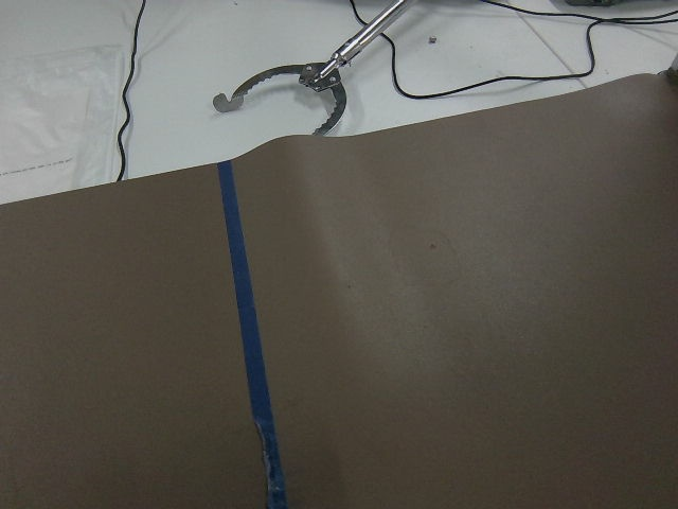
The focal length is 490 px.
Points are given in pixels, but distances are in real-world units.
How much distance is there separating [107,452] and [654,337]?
0.293 m

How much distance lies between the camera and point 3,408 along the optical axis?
26.0cm

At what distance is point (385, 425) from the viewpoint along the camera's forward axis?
24.6cm

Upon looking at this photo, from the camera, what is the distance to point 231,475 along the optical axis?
0.772 feet

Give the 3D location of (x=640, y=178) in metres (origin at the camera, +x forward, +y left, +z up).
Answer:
(0.338, -0.207, 0.054)

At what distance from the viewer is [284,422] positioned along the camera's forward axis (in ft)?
0.818

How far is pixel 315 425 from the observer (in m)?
0.248

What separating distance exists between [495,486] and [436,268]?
12.4 centimetres

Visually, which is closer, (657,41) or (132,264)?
(132,264)

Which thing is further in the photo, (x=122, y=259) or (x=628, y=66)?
(x=628, y=66)

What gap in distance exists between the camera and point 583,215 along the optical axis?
32.1 centimetres

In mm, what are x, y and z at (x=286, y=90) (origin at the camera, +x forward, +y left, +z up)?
(588, 63, 199)

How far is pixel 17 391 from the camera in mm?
265

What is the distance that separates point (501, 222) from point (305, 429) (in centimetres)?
18.0

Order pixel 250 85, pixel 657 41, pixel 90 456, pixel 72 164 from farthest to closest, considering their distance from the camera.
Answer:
1. pixel 657 41
2. pixel 250 85
3. pixel 72 164
4. pixel 90 456

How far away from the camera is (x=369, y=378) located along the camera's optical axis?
0.261 meters

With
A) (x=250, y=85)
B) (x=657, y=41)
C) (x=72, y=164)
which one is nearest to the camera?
(x=72, y=164)

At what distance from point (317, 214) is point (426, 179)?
0.268 ft

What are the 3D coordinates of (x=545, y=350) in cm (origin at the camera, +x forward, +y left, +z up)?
(26.7, -11.1, -5.0)

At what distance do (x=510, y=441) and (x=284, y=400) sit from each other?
114 mm

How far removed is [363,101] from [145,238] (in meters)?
0.339

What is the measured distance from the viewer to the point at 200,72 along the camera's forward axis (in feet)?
2.022
